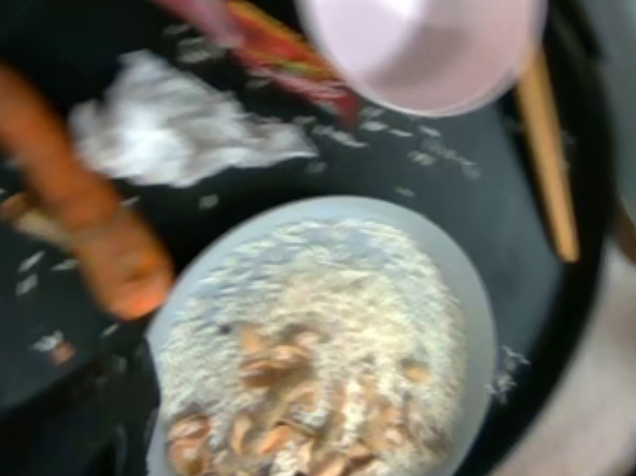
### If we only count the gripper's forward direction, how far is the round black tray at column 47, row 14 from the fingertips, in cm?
about 18.7 cm

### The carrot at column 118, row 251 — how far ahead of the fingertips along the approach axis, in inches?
about 5.4 in

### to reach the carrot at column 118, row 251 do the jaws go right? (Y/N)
N

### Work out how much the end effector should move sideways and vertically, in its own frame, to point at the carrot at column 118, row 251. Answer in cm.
left: 12.1 cm, then down: 7.7 cm

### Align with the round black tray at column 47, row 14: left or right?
left

